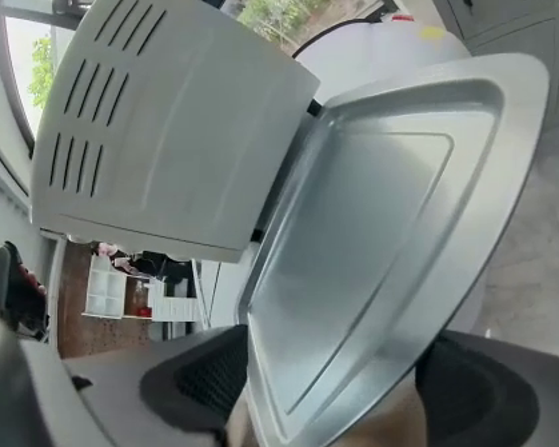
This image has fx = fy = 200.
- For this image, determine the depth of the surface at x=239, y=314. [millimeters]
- Maybe 268 millimeters.
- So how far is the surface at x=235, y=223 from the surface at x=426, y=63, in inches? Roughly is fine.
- Around 10 inches, point to point.
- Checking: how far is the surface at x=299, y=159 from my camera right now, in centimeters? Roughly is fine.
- Close to 23 centimeters.
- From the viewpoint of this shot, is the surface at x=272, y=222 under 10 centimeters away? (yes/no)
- No.
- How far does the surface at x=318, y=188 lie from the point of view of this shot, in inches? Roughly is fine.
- Its depth is about 8 inches.
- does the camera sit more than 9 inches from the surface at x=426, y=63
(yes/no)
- No.
